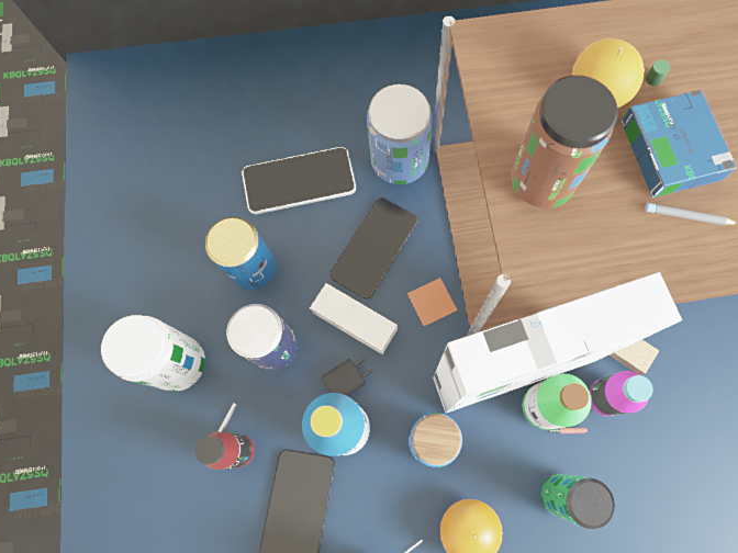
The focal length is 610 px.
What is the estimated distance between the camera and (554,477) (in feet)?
2.504

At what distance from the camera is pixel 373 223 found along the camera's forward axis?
891 millimetres

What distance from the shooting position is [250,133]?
95.0cm

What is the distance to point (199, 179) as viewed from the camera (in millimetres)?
933

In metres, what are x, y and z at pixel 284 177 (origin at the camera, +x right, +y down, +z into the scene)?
(-0.124, -0.148, 0.918)

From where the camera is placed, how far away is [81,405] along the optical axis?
33.39 inches

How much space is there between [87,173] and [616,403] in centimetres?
81.5

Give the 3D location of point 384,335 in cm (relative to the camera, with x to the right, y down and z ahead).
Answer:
(2.1, 7.9, 81.8)

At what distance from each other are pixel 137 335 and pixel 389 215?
37.6 centimetres

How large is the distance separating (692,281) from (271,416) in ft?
2.025

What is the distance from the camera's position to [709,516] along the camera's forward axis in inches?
30.09

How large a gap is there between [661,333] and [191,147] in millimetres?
741

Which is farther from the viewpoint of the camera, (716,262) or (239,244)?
(716,262)

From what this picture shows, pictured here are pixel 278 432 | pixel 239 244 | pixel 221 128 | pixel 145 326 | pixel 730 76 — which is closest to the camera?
pixel 730 76

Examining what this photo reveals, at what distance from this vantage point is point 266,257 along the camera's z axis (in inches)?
32.36

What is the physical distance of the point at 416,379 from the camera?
833mm

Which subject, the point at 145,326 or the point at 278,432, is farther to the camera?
the point at 278,432
